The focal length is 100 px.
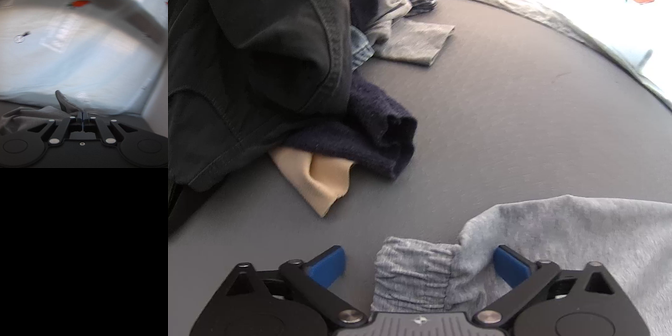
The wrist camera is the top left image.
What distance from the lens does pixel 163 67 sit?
42.4cm

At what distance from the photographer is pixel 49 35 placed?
27.0 cm

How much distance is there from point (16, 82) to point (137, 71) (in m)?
0.55

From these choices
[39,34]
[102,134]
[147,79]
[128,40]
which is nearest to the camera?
[102,134]

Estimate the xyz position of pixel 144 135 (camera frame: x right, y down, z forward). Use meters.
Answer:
(0.044, 0.036, 0.051)

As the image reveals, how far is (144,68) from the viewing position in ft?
1.32

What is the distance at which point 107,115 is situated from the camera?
1.526 ft

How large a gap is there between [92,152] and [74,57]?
31.8cm

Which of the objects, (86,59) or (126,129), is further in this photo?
(86,59)

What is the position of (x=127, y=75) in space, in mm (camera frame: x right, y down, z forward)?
(203, -40, 410)

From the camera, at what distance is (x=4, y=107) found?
29.5cm

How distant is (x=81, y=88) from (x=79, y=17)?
287 millimetres

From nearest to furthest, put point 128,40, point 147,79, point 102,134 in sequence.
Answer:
point 102,134 → point 128,40 → point 147,79

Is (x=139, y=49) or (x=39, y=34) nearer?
(x=39, y=34)

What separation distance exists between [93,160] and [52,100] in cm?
40.3

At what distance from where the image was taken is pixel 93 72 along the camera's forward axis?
37.6cm

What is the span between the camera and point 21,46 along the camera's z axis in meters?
0.26

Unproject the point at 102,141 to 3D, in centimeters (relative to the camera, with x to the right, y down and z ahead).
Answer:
(1.2, 3.7, 5.3)

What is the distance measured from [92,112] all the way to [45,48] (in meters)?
0.35

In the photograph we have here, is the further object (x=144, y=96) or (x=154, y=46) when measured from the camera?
(x=144, y=96)

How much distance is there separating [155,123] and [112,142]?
61.1 cm

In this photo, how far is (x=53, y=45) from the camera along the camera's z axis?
0.956 feet

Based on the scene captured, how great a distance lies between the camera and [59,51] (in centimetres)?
30.7
